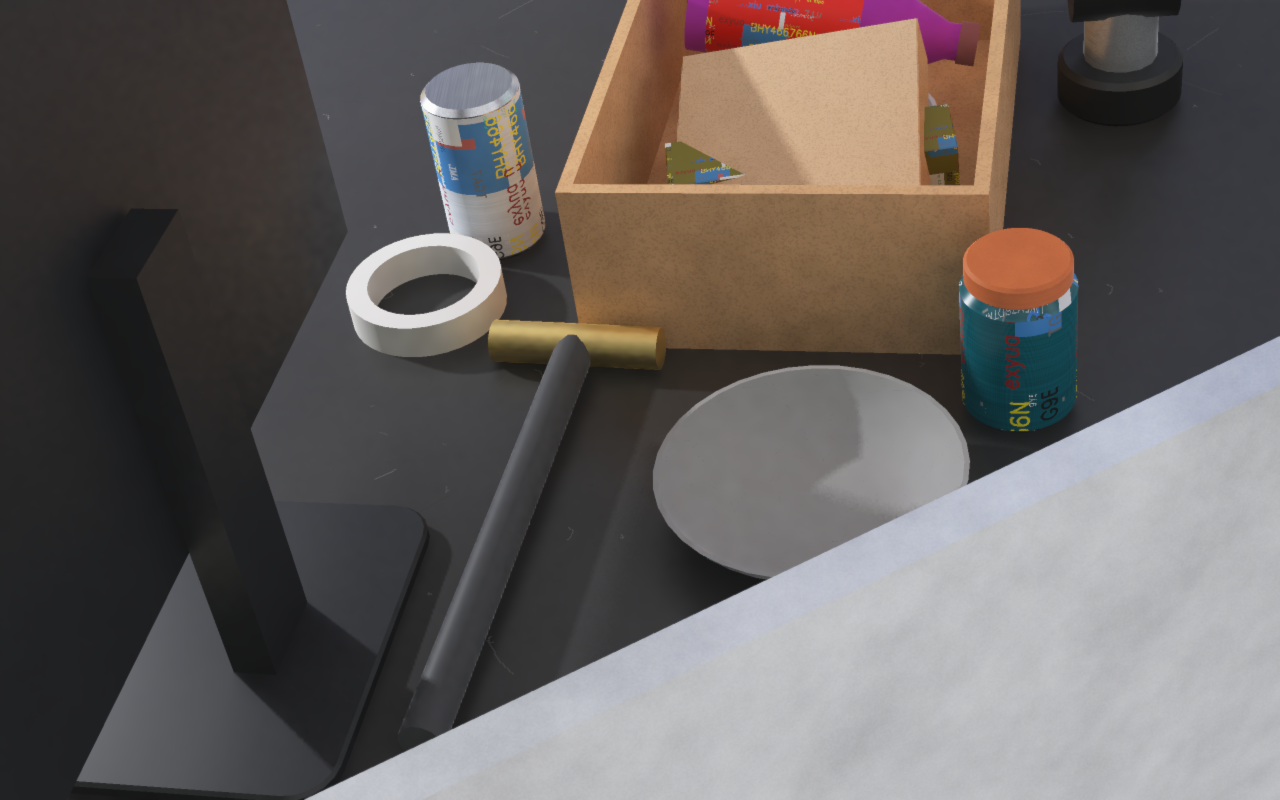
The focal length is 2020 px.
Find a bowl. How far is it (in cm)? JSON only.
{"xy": [803, 464], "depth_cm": 118.7}
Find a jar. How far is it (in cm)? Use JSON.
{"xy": [1018, 329], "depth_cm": 113.4}
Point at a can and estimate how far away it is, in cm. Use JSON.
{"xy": [484, 157], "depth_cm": 133.2}
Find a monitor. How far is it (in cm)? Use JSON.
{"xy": [168, 415], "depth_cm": 98.4}
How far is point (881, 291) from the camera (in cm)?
123.1
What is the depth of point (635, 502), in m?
1.19
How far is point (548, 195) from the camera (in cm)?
144.4
